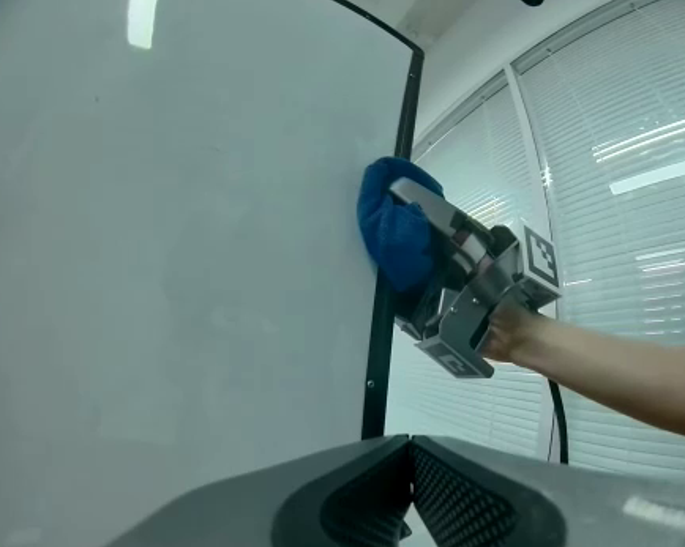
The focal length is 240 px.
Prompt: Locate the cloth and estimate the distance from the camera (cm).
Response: (393, 229), 18.8 cm

